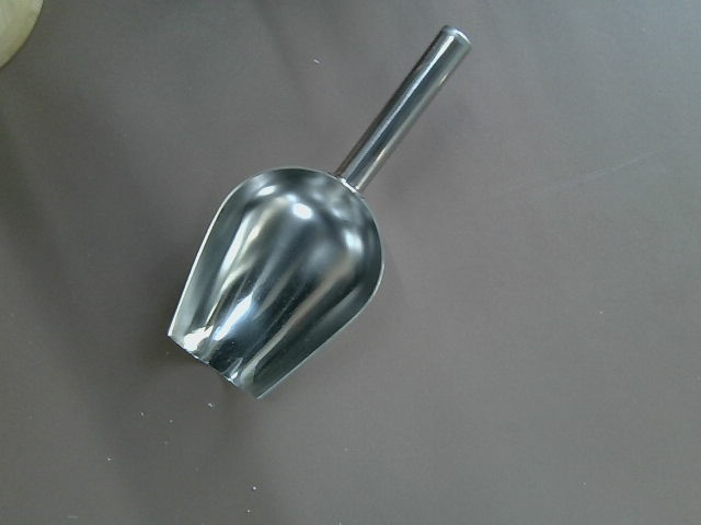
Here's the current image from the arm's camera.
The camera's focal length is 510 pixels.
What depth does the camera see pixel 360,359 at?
32.5 centimeters
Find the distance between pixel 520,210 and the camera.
31.9 centimeters
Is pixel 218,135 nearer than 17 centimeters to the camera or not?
no
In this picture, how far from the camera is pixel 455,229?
31.9 centimeters
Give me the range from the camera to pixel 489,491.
33.6 centimeters
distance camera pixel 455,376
32.8 centimeters
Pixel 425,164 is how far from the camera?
31.5 centimeters
